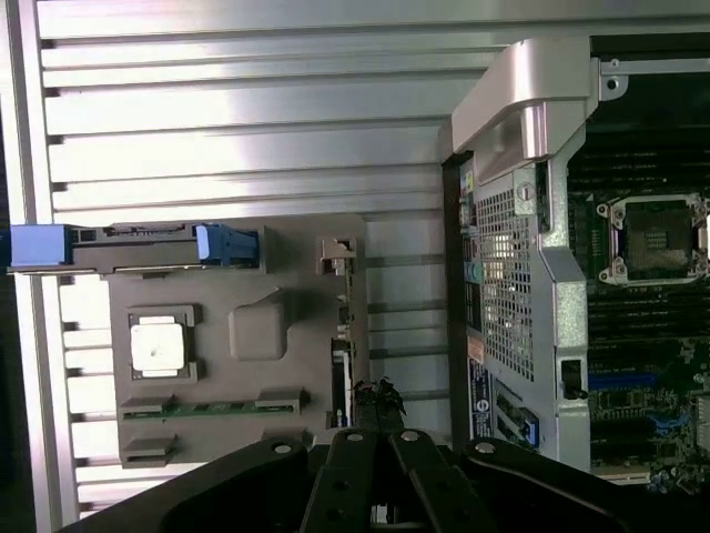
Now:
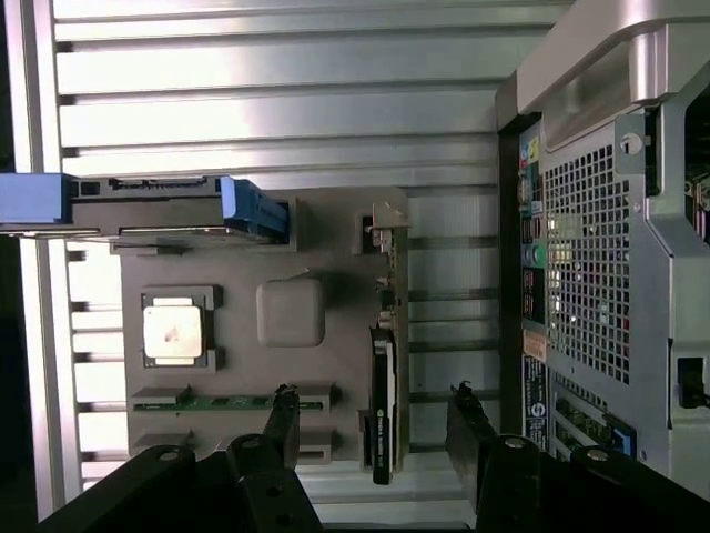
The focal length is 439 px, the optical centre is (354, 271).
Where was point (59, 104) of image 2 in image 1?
[48, 144]
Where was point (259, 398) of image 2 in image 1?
[236, 403]
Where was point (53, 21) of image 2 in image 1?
[42, 69]
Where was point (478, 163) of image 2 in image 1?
[426, 191]
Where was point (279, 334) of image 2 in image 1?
[247, 351]
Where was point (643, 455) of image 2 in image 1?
[543, 439]
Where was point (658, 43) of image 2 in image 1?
[540, 115]
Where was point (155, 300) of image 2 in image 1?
[141, 319]
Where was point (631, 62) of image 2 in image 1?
[523, 127]
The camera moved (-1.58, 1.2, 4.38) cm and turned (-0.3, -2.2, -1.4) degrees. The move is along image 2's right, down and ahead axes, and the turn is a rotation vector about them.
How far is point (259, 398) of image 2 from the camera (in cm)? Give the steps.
In image 1: (236, 403)
Lens distortion: small
With the camera's turn undone = (236, 403) rotated by (0.3, 2.2, 1.4) degrees = (251, 397)
Parallax in x = 251 - 259 = -8 px, too small to triangulate
Depth by eye ≈ 32.6 cm
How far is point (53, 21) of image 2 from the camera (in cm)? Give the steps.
In image 1: (42, 69)
Lens distortion: small
With the camera's turn undone = (42, 69) rotated by (0.3, 2.2, 1.4) degrees = (71, 64)
Parallax in y = 64 - 21 = 43 px
Pixels from centre = 64 - 271 = -207 px
Depth = (focal length · move down - pixels from centre · move ahead) / parallax = (439 · 1.2 - (-207) · 4.38) / 43 = (526.8 - (-906.66)) / 43 = 1433.46 / 43 = 33.3 cm
